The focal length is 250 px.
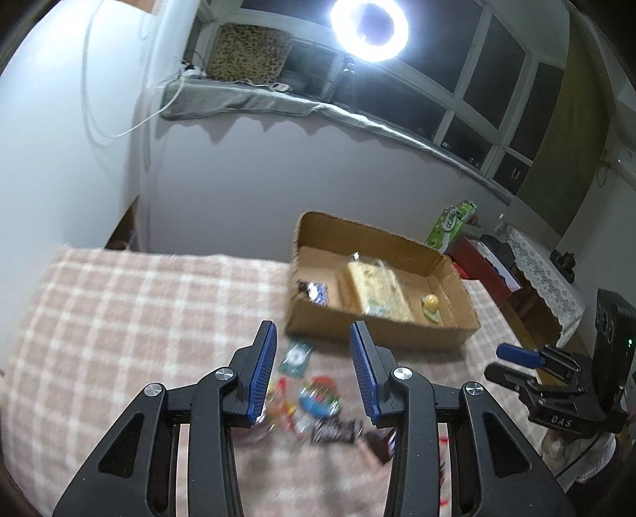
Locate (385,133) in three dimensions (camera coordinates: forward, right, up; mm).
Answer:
(637, 218, 392)

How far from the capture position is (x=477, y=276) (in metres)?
0.80

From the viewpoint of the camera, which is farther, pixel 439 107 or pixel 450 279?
pixel 439 107

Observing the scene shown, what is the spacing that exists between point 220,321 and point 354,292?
0.516 feet

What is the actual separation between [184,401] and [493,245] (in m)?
1.31

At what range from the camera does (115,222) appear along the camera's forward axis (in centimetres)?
45.0

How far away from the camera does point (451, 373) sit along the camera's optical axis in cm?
27.5

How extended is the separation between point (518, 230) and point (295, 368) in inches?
56.67

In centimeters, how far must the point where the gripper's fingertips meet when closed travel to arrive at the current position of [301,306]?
9.3

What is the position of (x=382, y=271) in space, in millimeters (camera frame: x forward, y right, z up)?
(314, 92, -9)

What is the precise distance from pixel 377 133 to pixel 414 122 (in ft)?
3.40

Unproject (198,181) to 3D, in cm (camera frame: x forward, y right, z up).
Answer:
(61.2, -32.3, 23.4)

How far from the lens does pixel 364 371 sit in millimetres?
88

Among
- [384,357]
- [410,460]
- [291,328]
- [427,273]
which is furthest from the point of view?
[427,273]

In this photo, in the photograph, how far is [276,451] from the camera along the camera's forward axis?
160 mm

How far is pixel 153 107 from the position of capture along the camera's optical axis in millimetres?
421

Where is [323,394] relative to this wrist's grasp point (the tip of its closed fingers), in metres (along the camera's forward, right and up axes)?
(0.068, 0.010, -0.082)

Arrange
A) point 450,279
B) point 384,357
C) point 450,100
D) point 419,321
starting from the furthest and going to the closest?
point 450,100, point 450,279, point 419,321, point 384,357

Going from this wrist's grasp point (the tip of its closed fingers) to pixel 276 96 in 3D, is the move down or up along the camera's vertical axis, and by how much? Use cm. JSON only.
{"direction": "up", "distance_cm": 45.9}

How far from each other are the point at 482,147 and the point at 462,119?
0.40m

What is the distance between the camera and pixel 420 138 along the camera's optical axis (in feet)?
4.48

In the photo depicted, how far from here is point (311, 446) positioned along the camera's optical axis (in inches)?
6.79

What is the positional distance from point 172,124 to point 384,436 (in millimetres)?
738

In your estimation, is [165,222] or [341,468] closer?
[341,468]

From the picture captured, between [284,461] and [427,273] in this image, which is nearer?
[284,461]

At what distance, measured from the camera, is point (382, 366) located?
8.6 centimetres

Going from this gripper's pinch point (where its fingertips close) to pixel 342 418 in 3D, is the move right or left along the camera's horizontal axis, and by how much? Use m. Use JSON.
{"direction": "right", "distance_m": 0.029}
